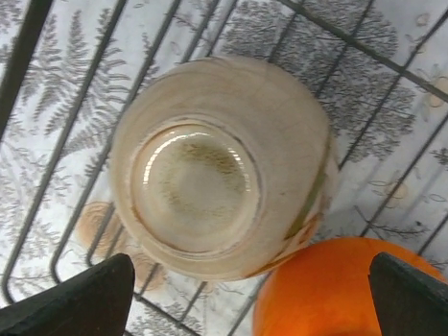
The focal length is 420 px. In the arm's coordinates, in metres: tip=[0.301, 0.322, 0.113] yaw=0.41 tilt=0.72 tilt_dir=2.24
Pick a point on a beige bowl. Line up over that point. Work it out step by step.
Beige bowl: at (217, 167)
Where the gripper would land: (264, 244)
Gap right in the picture ~ -0.019 m
Gap up in the picture ~ 0.032 m
Picture right, in the arm's axes = (cos(yaw), sin(yaw)) = (cos(0.41), sin(0.41)) = (0.917, 0.399)
Picture up, in the arm's axes = (-sin(yaw), cos(yaw)) = (-0.399, 0.917)
Move = gap right * picture right + gap up * picture up = -0.019 * (0.917, 0.399) + 0.032 * (-0.399, 0.917) = (-0.030, 0.022) m
Target = tip + move = (0.301, 0.322) + (-0.030, 0.022) = (0.271, 0.344) m
Length of the move = sqrt((-0.030)**2 + 0.022**2) = 0.037 m
Lined up before the move (within 0.02 m)? 0.037 >= 0.02, so no
